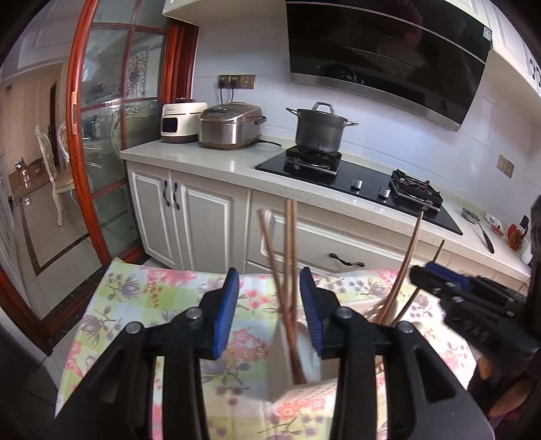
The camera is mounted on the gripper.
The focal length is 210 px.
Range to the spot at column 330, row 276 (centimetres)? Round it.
44 cm.

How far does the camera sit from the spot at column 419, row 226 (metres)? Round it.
0.20 m.

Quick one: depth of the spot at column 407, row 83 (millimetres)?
618 mm.

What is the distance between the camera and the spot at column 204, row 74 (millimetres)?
1085 mm.

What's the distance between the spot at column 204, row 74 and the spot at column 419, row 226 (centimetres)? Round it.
146 cm.

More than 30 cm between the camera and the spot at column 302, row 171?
Yes.

